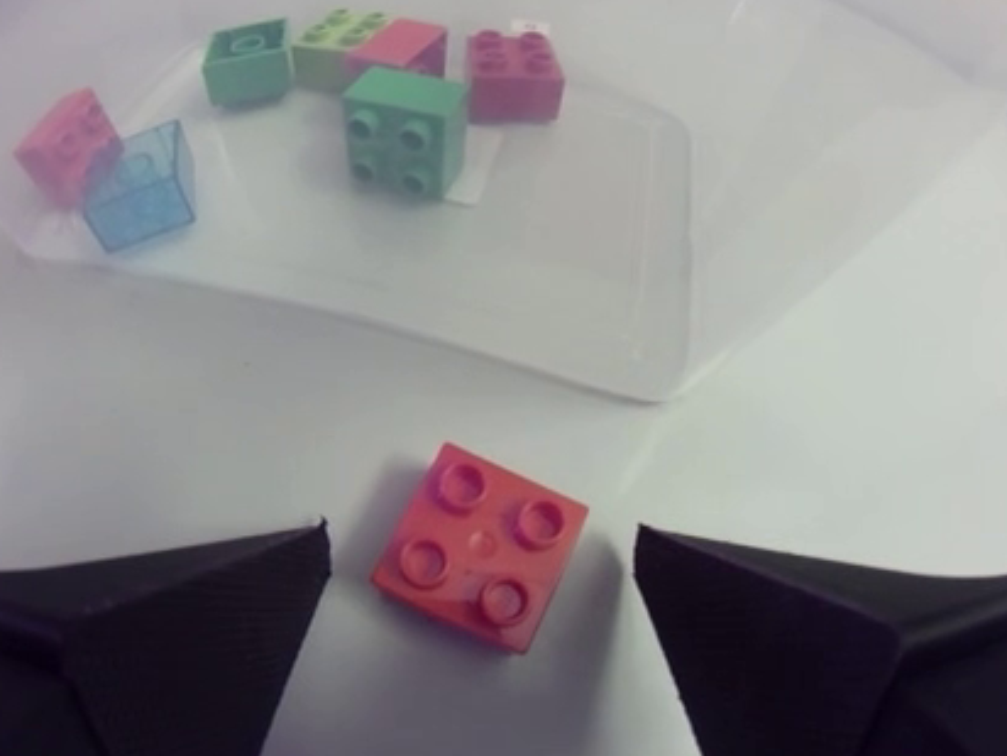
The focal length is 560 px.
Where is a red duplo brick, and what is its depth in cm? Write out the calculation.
Location: (487, 534)
Edges: (405, 514), (556, 583)
Apparent span = sqrt((556 - 405)^2 + (583 - 514)^2) = 166 px
Real span: about 3.1 cm
Distance from the camera = focal length * real span / apparent span = 560 * 3.1 / 166 = 10.5 cm
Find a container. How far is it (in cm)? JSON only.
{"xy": [541, 275], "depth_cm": 15.2}
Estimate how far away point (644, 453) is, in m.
0.132
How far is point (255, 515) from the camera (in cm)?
11.7
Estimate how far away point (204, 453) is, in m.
0.122
